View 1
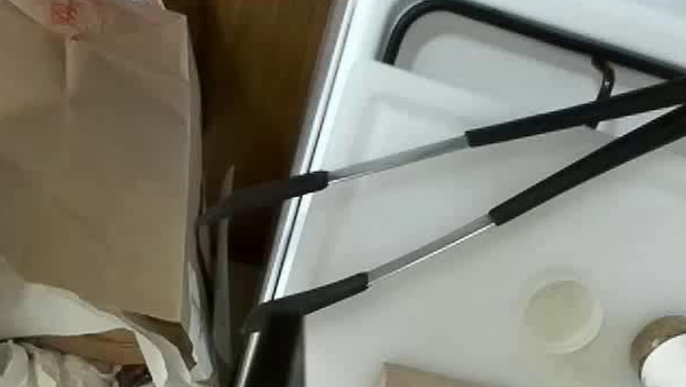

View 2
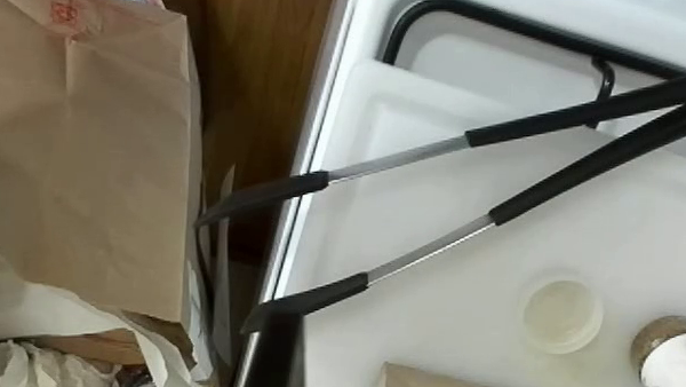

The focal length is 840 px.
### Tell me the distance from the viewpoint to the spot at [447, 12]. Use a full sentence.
The spot at [447, 12] sits 43.6 centimetres from the camera.

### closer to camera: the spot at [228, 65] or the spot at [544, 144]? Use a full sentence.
From the camera's viewpoint, the closer of the spot at [228, 65] and the spot at [544, 144] is the spot at [544, 144].

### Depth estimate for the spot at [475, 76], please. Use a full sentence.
In camera coordinates, the spot at [475, 76] has a depth of 44.9 centimetres.

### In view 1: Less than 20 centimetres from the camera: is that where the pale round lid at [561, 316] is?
no

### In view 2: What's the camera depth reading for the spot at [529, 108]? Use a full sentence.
The distance from the camera to the spot at [529, 108] is 44.8 centimetres.

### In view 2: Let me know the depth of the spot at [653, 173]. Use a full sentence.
The spot at [653, 173] appears at a camera distance of 44.1 centimetres.

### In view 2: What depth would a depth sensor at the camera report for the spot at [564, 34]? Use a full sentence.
The range from the camera to the spot at [564, 34] is 44.7 centimetres.

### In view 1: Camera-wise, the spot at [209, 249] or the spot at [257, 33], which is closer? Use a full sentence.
Out of the spot at [209, 249] and the spot at [257, 33], closest to the camera is the spot at [209, 249].

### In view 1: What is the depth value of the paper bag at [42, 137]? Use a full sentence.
The estimated depth of the paper bag at [42, 137] from the camera is 60.9 centimetres.

